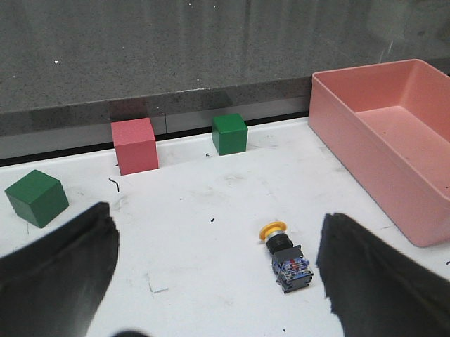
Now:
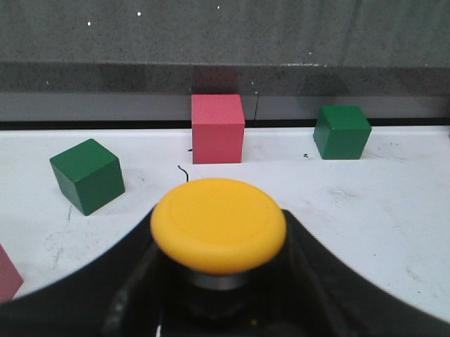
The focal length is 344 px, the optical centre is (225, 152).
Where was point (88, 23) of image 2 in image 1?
[14, 76]
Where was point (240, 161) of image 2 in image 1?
[158, 167]
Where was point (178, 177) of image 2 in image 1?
[110, 187]
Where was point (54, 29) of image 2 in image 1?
out of view
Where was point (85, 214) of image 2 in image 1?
[40, 227]
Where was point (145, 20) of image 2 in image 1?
[63, 67]
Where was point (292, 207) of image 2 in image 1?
[198, 193]
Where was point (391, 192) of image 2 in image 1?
[267, 171]
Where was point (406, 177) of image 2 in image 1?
[277, 159]
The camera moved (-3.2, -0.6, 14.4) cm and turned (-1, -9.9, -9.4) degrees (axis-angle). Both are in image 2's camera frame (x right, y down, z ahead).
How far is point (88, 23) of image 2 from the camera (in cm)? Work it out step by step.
Match in image 1: (14, 76)
Lens distortion: small
With the camera's turn undone = (14, 76) rotated by (1, 9.9, 9.4) degrees = (102, 50)
Parallax in y = 50 - 23 = 27 px
Pixels from centre = 50 - 152 = -102 px
Depth = (focal length * move down - pixels from centre * move ahead) / parallax = (344 * (-0.6) - (-102) * 14.4) / 27 = (-206.4 - (-1468.8)) / 27 = 1262.4 / 27 = 46.8 cm
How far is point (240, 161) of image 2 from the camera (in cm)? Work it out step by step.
Match in image 1: (158, 167)
Lens distortion: small
With the camera's turn undone = (158, 167) rotated by (1, 9.9, 9.4) degrees = (217, 155)
Parallax in x = 217 - 240 = -23 px
Pixels from centre = 217 - 225 = -8 px
Depth = (focal length * move right - pixels from centre * move ahead) / parallax = (344 * (-3.2) - (-8) * 14.4) / (-23) = (-1100.8 - (-115.2)) / (-23) = -985.6 / (-23) = 42.9 cm
